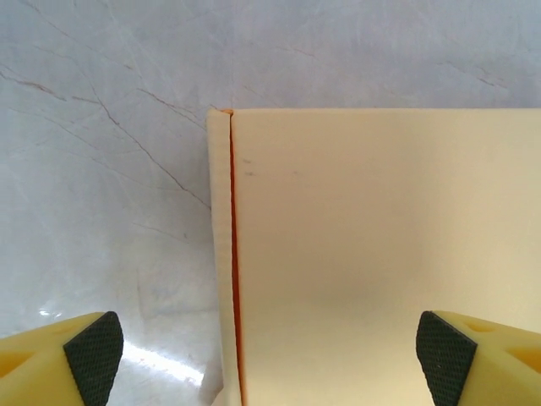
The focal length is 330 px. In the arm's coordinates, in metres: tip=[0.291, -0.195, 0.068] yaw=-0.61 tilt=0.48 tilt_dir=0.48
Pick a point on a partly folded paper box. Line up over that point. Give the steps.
Partly folded paper box: pixel (380, 254)
Spot straight below the gripper: (260, 316)
Gap right in the image ≈ 0.041 m
Gap up in the image ≈ 0.019 m
Image right, in the arm's axes = (cos(yaw), sin(yaw)) = (cos(-0.61), sin(-0.61)) = (0.820, -0.573)
Image up, in the arm's axes = (-sin(yaw), cos(yaw)) = (0.573, 0.820)
Move = gap right × image right + gap up × image up = 0.041 × (0.820, -0.573) + 0.019 × (0.573, 0.820) = (0.045, -0.008) m
New position = tip + move = (0.291, -0.195) + (0.045, -0.008) = (0.336, -0.203) m
Distance to move = √(0.045² + (-0.008)²) = 0.046 m
Lined up before the move (within 0.02 m)? 0.046 ≥ 0.02, so no
